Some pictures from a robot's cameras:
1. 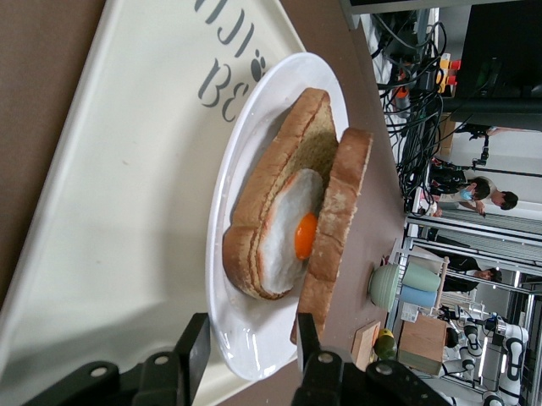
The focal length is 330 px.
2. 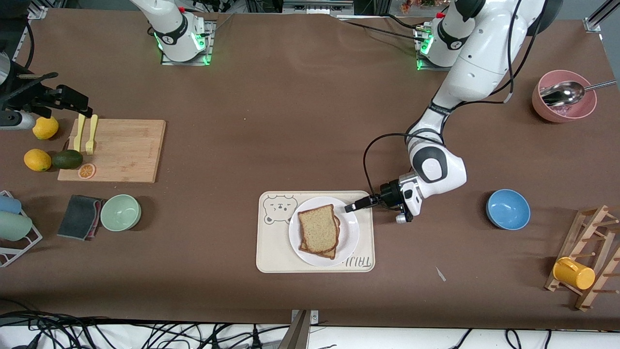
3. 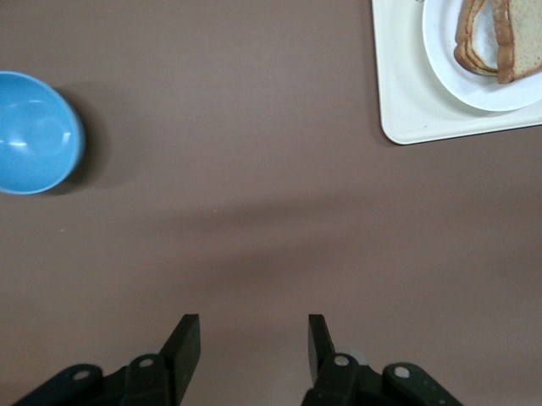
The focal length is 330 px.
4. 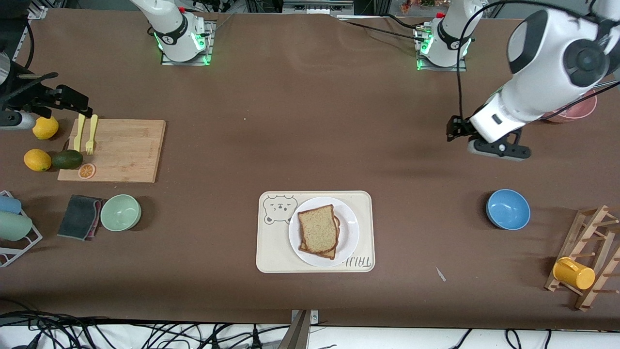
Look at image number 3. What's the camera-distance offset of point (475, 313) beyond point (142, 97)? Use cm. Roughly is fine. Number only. 10
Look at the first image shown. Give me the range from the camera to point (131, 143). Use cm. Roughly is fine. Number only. 14
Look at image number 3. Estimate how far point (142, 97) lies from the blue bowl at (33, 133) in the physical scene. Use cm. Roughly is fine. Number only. 14
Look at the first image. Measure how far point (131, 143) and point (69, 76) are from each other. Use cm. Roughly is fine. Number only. 3
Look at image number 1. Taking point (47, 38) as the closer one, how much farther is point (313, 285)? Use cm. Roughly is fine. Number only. 9
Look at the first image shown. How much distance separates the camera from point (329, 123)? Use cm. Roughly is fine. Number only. 24
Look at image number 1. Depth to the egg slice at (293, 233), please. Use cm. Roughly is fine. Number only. 22
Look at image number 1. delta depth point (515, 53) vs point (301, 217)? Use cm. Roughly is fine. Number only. 54
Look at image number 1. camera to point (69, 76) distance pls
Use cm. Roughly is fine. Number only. 12
